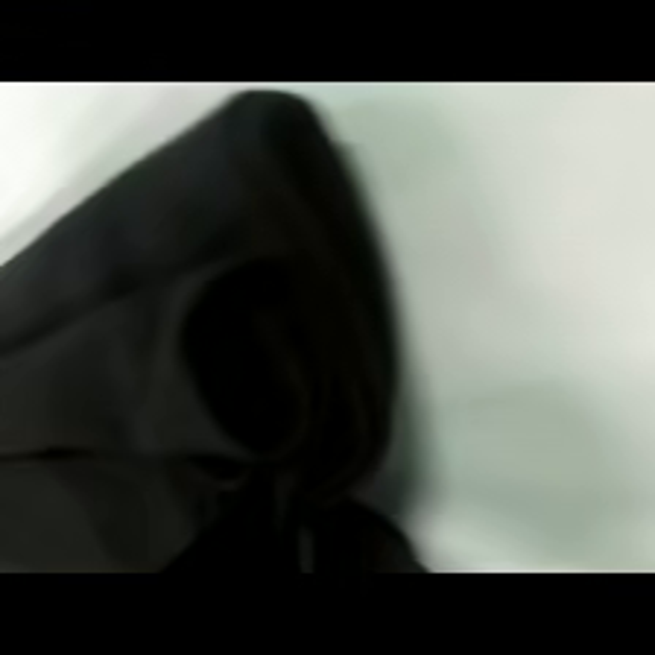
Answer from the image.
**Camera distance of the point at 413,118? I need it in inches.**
About 5.4 inches.

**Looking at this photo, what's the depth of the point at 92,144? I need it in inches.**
About 8.4 inches.

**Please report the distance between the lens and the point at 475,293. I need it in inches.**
About 5.6 inches.

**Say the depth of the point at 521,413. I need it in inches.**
About 5.7 inches.

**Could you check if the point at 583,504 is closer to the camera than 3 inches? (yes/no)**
No.

